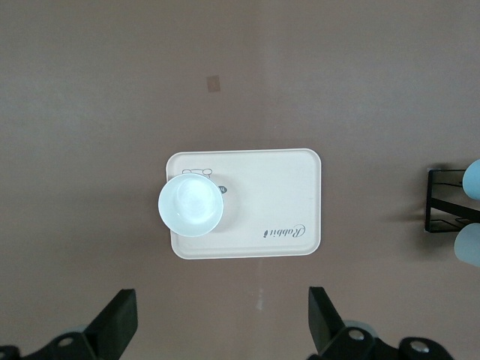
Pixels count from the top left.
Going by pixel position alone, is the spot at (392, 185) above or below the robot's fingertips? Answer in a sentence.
The spot at (392, 185) appears above the robot's fingertips in the image.
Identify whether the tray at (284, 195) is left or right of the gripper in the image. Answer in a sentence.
In this image, the tray at (284, 195) sits on the gripper's right.
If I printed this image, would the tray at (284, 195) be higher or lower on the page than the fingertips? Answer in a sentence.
The tray at (284, 195) is higher in the image.
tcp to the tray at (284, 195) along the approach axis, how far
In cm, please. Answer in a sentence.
The gripper's remaining advance to be level with the tray at (284, 195) is 42.5 cm.
